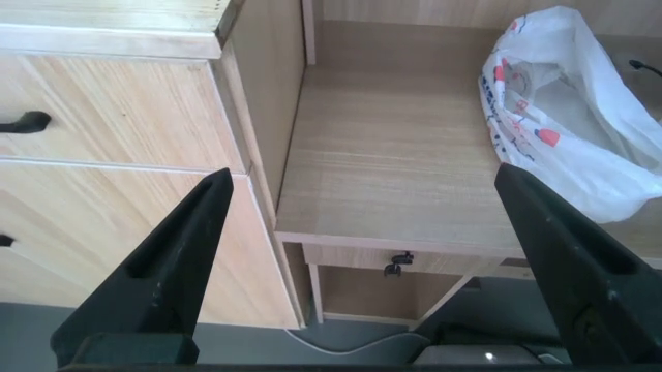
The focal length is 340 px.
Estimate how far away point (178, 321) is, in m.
0.09
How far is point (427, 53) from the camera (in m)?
0.62
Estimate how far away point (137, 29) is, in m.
0.20
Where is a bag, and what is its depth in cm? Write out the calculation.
Pixel: (550, 113)
Edges: (503, 35), (632, 214)
Span in the image = √((632 - 503)² + (214 - 35)²) = 221 px
Actual span ≈ 31.2 cm
Distance = focal length · actual span / span in the image = 340 · 31.2 / 221 = 48.0 cm
